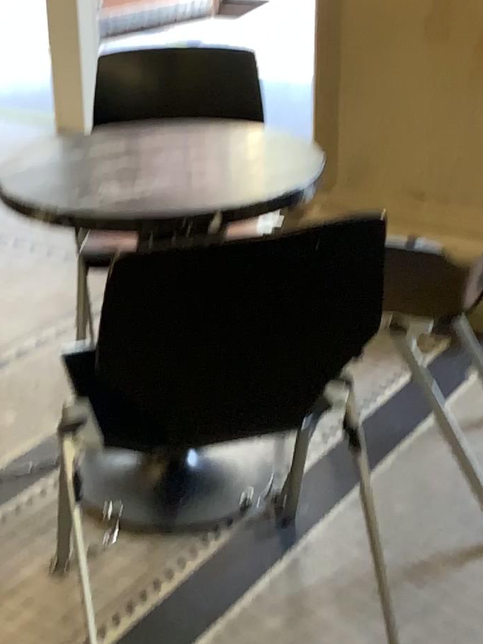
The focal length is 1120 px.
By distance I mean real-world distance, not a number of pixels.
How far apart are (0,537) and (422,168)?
1.62 m

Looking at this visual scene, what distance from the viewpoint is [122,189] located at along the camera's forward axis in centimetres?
202

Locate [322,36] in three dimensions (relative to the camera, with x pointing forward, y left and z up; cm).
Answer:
(332, -24, 85)

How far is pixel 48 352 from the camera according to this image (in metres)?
3.11

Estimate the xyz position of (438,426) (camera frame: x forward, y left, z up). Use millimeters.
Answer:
(2405, -411, -218)

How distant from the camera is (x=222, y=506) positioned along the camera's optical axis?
2362 millimetres

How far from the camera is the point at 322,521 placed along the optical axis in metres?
2.33

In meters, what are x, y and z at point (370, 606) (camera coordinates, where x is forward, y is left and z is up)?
(2.10, -0.23, -0.52)

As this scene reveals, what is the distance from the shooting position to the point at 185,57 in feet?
8.91

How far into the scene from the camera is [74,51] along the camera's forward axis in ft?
9.22

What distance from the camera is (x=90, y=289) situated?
275 centimetres

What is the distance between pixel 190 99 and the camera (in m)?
2.67

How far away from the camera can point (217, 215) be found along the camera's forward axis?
193 cm
